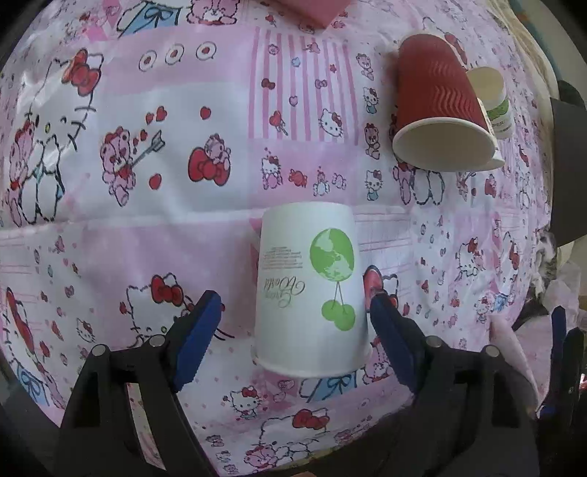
- If the red cup near (443, 130) were pushed straight away from the white paper cup near (310, 321), which way would it move from the camera's view, right or left?
- right
- With a gradient filter shading the lower part of the frame, which of the white paper cup near (310, 321) or the red cup near (443, 130) receives heavier shading?
- the white paper cup
- For a narrow frame that holds only half the photo, left or right, which half should go in so the red cup near (443, 130) is included?
- right
- Using top-left origin pixel coordinates, which of the white paper cup near (310, 321) or the red cup near (443, 130) has the maximum vertical coordinate?
- the white paper cup
